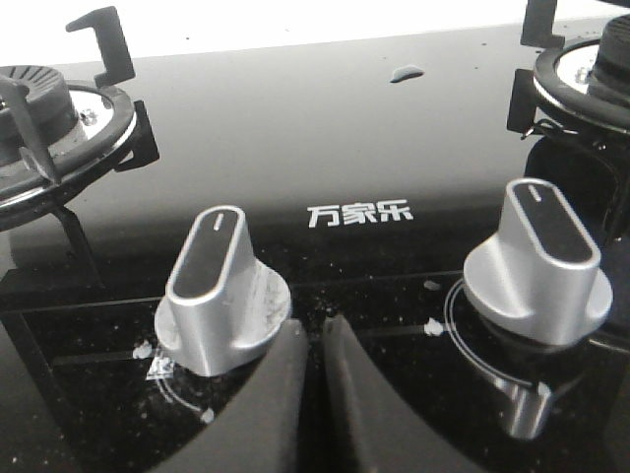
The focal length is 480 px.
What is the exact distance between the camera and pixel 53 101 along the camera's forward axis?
294 mm

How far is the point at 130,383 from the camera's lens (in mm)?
160

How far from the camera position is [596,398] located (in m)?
0.142

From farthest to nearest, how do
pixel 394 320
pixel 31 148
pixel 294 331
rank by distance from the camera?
pixel 31 148
pixel 394 320
pixel 294 331

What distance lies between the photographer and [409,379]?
0.499 ft

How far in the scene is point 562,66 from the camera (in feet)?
1.092

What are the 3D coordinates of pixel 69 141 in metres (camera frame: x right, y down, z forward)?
(-0.149, -0.046, 0.296)

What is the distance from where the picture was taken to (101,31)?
33.8cm

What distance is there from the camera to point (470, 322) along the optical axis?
16.9 cm

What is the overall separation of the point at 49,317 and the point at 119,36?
0.235m

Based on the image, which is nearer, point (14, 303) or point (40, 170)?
point (14, 303)

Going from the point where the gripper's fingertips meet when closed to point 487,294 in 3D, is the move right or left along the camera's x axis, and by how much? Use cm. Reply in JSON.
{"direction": "right", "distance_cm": 5.6}

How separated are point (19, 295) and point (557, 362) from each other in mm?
203

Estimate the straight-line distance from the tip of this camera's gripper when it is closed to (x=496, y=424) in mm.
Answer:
61

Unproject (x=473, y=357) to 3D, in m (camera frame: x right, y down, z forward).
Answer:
(0.051, 0.045, 0.157)

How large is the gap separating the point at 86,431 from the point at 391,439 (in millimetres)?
117

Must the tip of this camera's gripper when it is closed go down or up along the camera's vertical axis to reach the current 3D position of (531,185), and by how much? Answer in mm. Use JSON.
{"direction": "up", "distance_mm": 43}

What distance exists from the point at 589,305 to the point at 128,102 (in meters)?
0.307

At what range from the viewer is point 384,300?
18.1cm

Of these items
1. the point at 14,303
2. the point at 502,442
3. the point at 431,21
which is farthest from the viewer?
the point at 431,21

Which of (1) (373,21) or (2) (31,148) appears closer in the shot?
(2) (31,148)

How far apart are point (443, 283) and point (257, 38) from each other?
0.421 meters

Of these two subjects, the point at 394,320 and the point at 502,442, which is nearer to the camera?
the point at 502,442

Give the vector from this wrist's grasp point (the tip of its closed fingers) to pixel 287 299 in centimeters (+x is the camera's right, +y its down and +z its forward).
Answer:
(-0.9, -0.6, 4.3)

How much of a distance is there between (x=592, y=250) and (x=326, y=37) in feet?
1.481

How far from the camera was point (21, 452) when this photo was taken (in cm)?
14.3

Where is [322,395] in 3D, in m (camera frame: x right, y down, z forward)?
(0.001, 0.038, 0.103)
